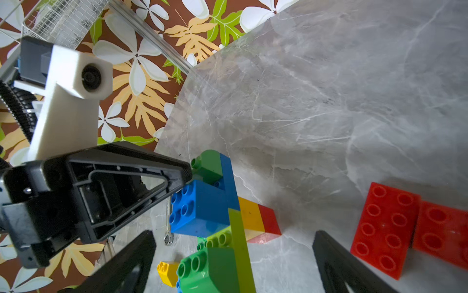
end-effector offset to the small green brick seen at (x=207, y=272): Left by 0.7 inches / down by 1.1 inches / back by 0.1 inches
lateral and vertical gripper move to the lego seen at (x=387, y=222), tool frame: Right by 5.0 inches / down by 1.0 inches
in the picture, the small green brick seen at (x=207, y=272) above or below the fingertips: Below
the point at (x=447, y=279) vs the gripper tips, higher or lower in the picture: Lower
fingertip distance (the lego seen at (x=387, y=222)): 5.3 inches
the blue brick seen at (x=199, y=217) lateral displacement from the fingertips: Left by 1.0 inches
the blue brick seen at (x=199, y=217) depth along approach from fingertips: 1.0 inches
